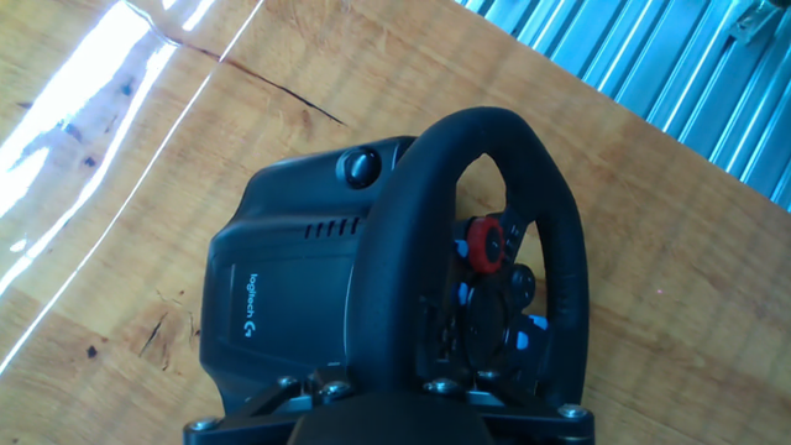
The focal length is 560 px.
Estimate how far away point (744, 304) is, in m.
0.564
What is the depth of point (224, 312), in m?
0.425
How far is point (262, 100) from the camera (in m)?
0.520
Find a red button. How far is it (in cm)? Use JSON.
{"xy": [485, 230], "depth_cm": 34.0}
